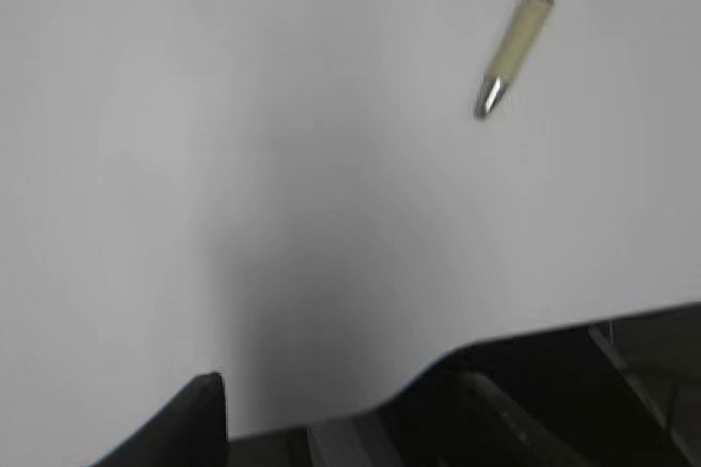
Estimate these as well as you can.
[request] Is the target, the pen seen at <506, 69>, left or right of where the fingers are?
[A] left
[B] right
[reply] [B]
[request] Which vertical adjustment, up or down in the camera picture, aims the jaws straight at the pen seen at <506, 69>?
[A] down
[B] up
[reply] [B]
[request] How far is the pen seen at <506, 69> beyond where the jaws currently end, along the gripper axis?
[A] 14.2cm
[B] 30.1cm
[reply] [A]
